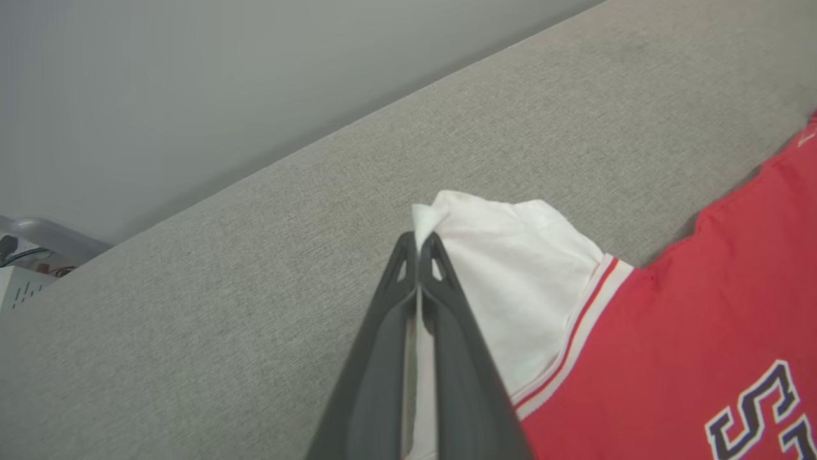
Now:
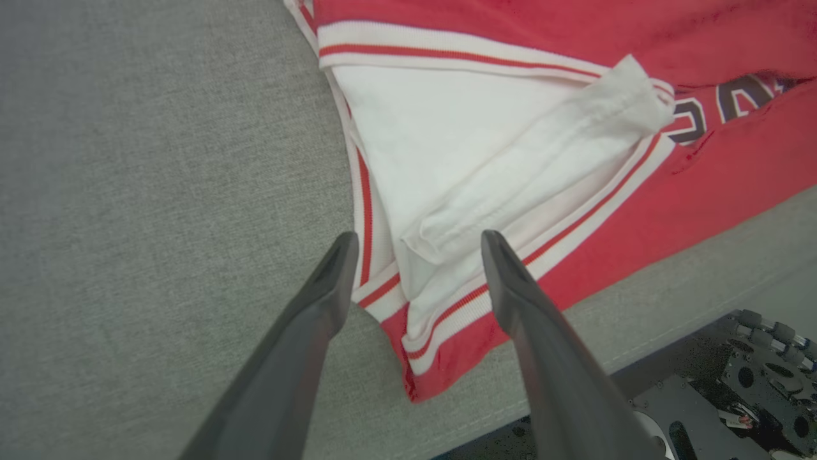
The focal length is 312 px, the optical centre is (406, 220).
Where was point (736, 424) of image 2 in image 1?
out of view
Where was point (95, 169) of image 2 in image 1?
out of view
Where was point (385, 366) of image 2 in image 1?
out of view
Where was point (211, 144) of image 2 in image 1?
out of view
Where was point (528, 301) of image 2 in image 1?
on the gripper
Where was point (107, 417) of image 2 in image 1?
out of view
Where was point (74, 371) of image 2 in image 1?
out of view
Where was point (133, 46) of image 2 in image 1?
out of view
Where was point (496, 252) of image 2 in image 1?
on the gripper
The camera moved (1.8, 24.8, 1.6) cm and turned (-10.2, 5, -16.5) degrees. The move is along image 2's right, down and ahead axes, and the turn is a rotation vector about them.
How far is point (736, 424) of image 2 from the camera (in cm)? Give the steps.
Match in image 1: out of view, so can't triangulate
Estimated depth ≈ 33.2 cm
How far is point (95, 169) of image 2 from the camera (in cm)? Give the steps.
Match in image 1: out of view, so can't triangulate
Estimated depth ≈ 11.9 cm
